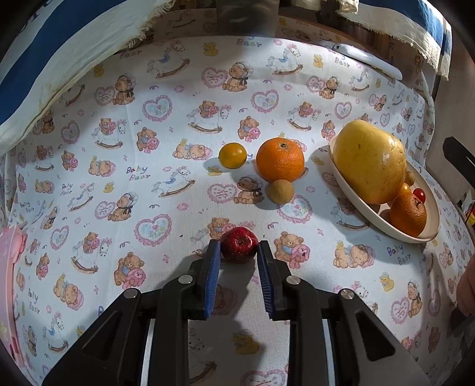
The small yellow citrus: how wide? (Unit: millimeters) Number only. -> 31
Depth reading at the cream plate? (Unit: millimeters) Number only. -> 145
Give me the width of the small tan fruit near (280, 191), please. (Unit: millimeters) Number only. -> 24
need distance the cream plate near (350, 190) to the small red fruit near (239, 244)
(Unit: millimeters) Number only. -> 113
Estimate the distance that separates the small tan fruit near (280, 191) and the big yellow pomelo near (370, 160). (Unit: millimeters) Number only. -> 90
